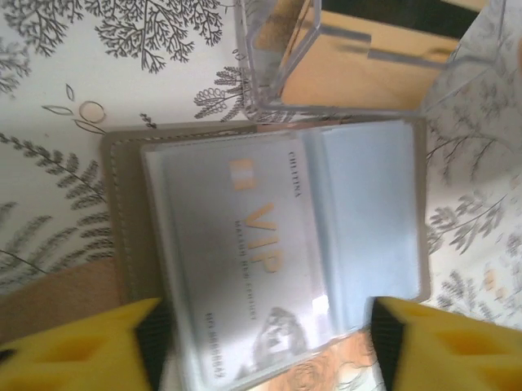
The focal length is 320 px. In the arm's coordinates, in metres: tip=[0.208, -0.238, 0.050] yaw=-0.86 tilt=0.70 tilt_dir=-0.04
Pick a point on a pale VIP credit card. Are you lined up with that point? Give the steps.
Pale VIP credit card: at (237, 245)
Spot straight below the gripper: (232, 291)
Error right in the picture ≈ 0.002 m
Error up in the picture ≈ 0.017 m
Picture right, in the arm's axes = (cos(yaw), sin(yaw)) = (cos(-0.86), sin(-0.86)) = (0.652, -0.758)
Picture up, in the arm's axes = (-sin(yaw), cos(yaw)) = (0.758, 0.652)
Move = error right · picture right + error up · picture up = 0.002 · (0.652, -0.758) + 0.017 · (0.758, 0.652) = (0.014, 0.010) m
Target = tip + move = (0.208, -0.238) + (0.014, 0.010) = (0.222, -0.228) m
Length of the move = √(0.014² + 0.010²) = 0.017 m
Lined up (within 0.02 m)? 0.017 < 0.02, so yes
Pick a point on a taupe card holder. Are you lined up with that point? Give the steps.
Taupe card holder: at (123, 212)
Spot straight below the gripper: (232, 291)
Error right in the picture ≈ -0.037 m
Error up in the picture ≈ 0.031 m
Picture right, in the arm's axes = (cos(yaw), sin(yaw)) = (cos(-0.86), sin(-0.86)) = (0.652, -0.758)
Picture up, in the arm's axes = (-sin(yaw), cos(yaw)) = (0.758, 0.652)
Move = error right · picture right + error up · picture up = -0.037 · (0.652, -0.758) + 0.031 · (0.758, 0.652) = (-0.001, 0.048) m
Target = tip + move = (0.208, -0.238) + (-0.001, 0.048) = (0.207, -0.190) m
Length of the move = √((-0.001)² + 0.048²) = 0.048 m
Lined up (within 0.02 m)? 0.048 ≥ 0.02, so no
